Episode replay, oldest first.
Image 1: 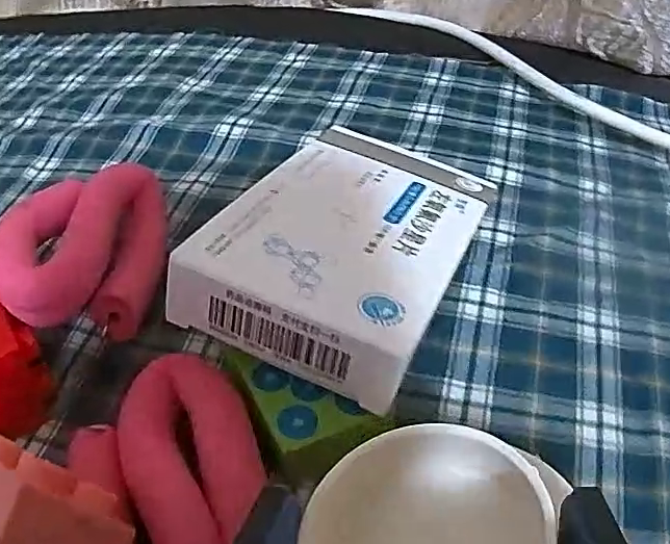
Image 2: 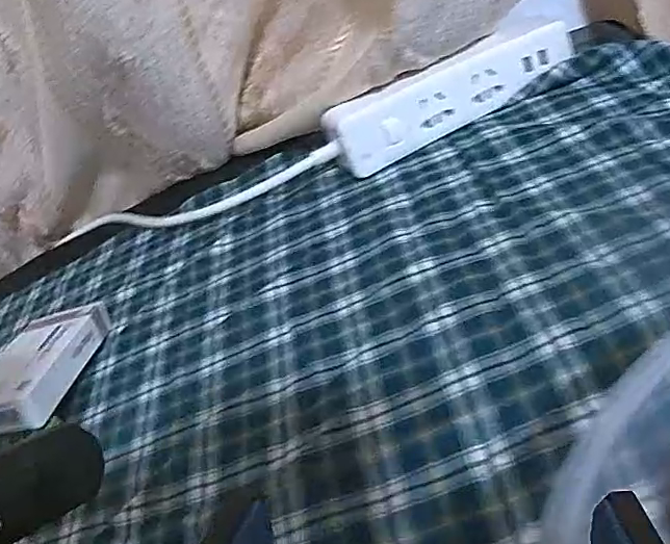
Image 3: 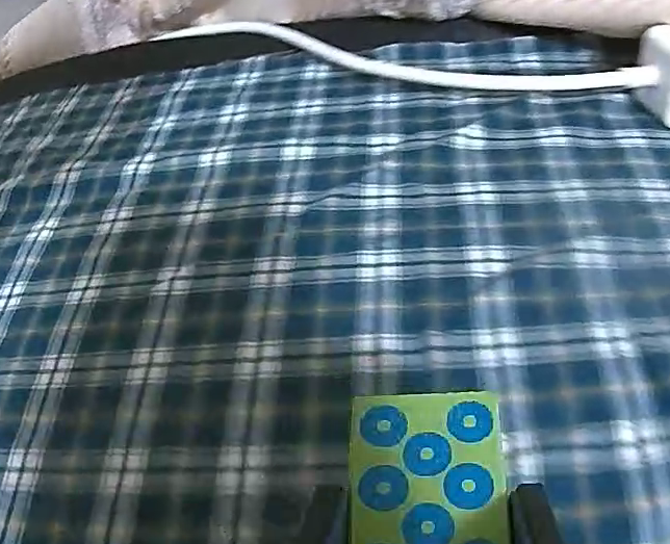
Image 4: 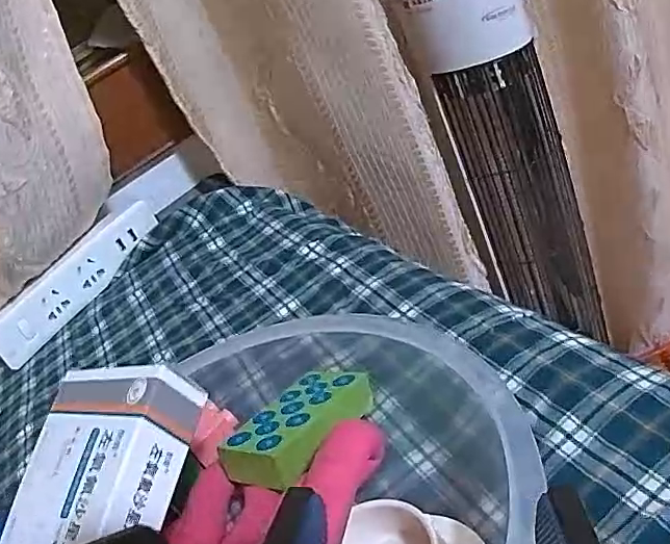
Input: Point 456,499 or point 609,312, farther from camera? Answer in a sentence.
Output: When point 456,499 and point 609,312 are compared by camera distance, the farther is point 609,312.
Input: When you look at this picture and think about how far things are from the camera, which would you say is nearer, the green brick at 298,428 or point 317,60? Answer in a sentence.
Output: Of the green brick at 298,428 and point 317,60, the shallower in depth is the green brick at 298,428.
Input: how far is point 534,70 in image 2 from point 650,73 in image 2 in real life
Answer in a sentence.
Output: The 3D distance between point 650,73 in image 2 and point 534,70 in image 2 comes to 83 mm.
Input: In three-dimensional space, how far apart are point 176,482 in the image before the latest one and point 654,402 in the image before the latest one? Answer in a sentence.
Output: A straight line from point 176,482 in the image before the latest one to point 654,402 in the image before the latest one would be 144 mm long.
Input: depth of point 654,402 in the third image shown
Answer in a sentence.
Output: The photo places point 654,402 in the third image shown at a depth of 171 mm.
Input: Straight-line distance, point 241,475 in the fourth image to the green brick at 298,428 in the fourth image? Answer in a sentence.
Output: distance from point 241,475 in the fourth image to the green brick at 298,428 in the fourth image is roughly 26 mm
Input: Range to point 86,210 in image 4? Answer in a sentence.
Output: The distance between the camera and point 86,210 in image 4 comes out to 523 mm.
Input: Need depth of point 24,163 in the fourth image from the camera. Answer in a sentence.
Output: The camera sees point 24,163 in the fourth image at a depth of 457 mm.
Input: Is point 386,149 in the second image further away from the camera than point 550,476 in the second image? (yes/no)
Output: Yes
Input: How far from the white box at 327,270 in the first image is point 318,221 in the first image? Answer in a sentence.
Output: The distance separating point 318,221 in the first image and the white box at 327,270 in the first image is roughly 22 mm.
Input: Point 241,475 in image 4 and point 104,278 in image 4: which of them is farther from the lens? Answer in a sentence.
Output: Between point 104,278 in image 4 and point 241,475 in image 4, the one that lies farther from the camera is point 104,278 in image 4.
